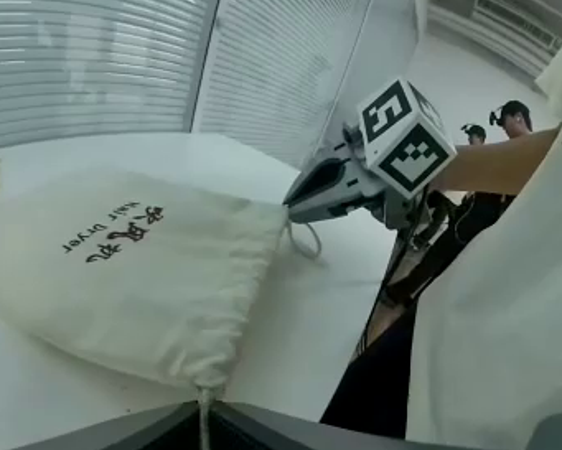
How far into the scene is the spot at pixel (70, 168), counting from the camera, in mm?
approx. 283 millimeters
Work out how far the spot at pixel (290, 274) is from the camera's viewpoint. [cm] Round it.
approx. 27 centimeters
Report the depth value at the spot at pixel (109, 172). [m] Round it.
approx. 0.31 meters
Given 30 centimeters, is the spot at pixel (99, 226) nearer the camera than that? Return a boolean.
true
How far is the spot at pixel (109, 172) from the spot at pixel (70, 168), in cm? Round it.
approx. 6 centimeters
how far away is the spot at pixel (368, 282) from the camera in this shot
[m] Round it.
approx. 0.33 meters
